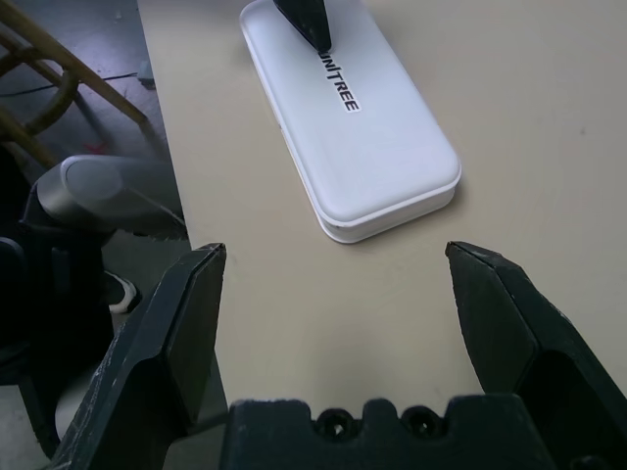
Looking at the spot at pixel (249, 120) and the case at (361, 127), the camera sits closer to the case at (361, 127).
Looking at the spot at pixel (217, 230) and the spot at pixel (507, 274), the camera sits closer to the spot at pixel (507, 274).
Looking at the spot at pixel (574, 321) and the spot at pixel (185, 20), the camera sits closer to the spot at pixel (574, 321).
The distance from the spot at pixel (507, 274) to the case at (361, 127) is 6 in.
